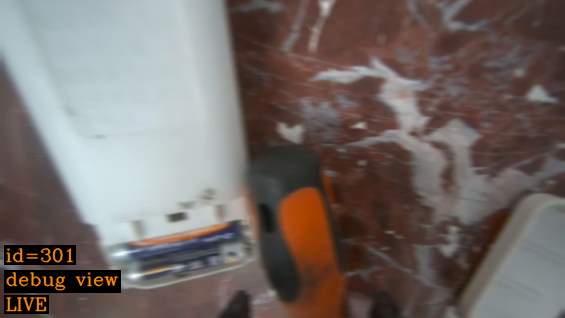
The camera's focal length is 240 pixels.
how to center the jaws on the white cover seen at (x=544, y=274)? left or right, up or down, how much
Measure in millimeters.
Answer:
Right: 87 millimetres, then up: 15 millimetres
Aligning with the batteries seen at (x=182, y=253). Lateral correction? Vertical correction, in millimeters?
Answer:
Left: 43 millimetres, then up: 24 millimetres
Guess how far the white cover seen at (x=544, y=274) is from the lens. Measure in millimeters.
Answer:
About 87 millimetres
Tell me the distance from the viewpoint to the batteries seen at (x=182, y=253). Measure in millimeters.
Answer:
About 84 millimetres
